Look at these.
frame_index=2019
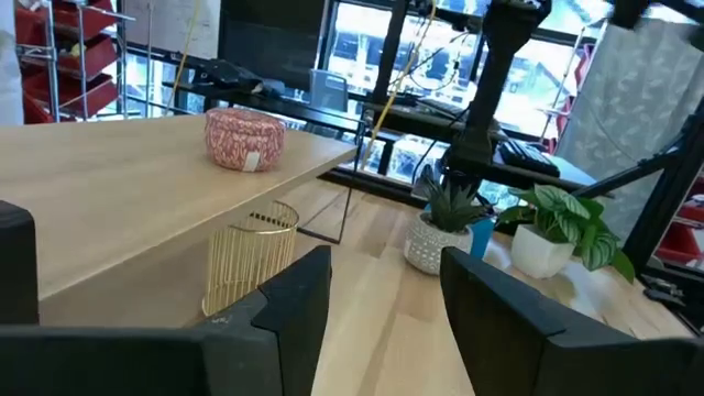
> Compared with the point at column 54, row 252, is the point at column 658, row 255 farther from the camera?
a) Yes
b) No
a
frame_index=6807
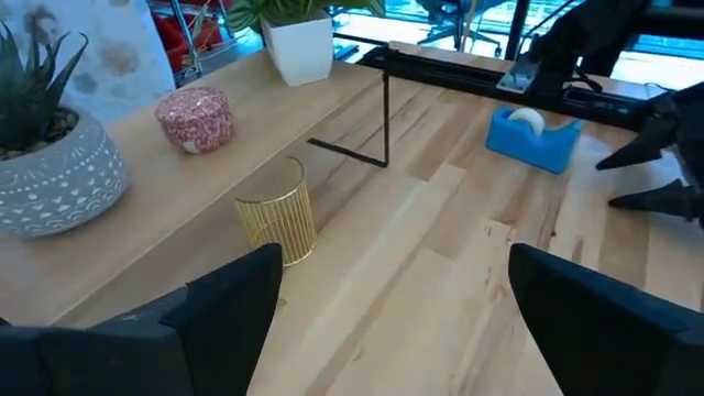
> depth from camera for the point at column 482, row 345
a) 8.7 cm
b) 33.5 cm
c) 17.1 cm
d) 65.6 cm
b
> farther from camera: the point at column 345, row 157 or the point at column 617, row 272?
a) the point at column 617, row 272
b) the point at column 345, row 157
b
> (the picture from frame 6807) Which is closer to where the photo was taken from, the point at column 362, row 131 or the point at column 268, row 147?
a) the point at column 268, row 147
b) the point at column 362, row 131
a
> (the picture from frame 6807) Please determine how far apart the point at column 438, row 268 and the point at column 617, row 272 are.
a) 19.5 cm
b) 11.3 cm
a
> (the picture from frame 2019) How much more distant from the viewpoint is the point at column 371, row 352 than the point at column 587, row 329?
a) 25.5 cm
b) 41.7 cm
a
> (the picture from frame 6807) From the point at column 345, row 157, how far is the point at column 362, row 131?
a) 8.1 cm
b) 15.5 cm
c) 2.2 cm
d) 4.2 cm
a
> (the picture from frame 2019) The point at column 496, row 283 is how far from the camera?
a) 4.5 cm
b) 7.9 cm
b
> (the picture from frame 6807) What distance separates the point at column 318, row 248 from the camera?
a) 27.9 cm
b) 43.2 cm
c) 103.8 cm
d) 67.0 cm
b
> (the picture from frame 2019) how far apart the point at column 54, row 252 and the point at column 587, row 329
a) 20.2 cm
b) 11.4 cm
a
